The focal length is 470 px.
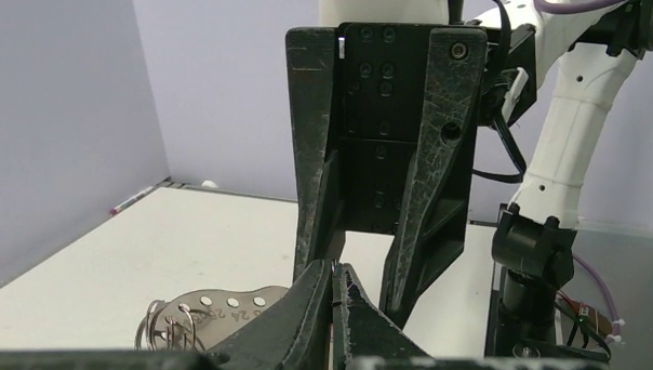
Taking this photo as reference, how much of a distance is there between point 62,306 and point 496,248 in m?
0.598

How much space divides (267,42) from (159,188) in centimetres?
39.2

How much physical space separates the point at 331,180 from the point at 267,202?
745mm

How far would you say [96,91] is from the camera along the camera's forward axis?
90.2cm

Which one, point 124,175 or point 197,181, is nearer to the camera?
point 124,175

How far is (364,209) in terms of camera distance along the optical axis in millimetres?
233

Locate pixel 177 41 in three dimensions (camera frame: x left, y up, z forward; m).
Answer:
(0.295, 0.284, 0.965)

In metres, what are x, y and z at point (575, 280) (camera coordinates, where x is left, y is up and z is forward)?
(-0.363, -0.139, 0.654)

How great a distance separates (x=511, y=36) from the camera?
1.102ft

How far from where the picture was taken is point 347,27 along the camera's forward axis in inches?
8.18

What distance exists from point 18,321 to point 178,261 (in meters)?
0.226

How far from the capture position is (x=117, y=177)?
3.188ft

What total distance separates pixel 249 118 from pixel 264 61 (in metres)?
0.124

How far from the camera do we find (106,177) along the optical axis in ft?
3.097

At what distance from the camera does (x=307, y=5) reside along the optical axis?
84.1 cm

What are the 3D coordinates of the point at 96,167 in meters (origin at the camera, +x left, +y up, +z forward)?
(0.440, 0.033, 0.919)

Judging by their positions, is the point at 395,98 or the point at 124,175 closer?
the point at 395,98

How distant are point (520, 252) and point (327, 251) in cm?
38.7

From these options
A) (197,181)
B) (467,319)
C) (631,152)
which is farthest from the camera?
(197,181)

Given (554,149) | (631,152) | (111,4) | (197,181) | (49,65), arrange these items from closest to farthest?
(554,149) → (631,152) → (49,65) → (111,4) → (197,181)

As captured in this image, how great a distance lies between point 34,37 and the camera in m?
0.777

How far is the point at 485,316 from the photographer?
0.596m
